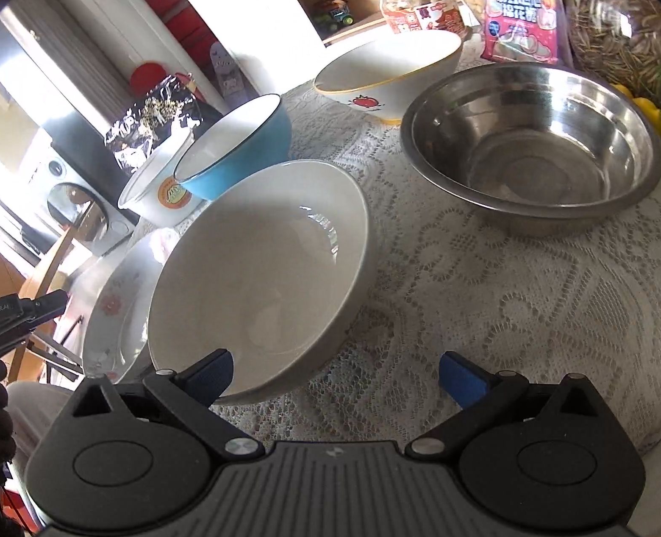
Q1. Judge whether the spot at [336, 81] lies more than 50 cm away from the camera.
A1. nope

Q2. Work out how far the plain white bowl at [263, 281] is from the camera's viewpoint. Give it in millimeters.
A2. around 225 mm

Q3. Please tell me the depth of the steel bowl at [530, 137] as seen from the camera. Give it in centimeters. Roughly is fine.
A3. around 20 cm

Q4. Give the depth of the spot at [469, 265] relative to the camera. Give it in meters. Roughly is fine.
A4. around 0.17 m

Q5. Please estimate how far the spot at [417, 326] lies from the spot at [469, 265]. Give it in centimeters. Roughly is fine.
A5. around 5 cm

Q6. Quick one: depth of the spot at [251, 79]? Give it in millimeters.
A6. around 1471 mm

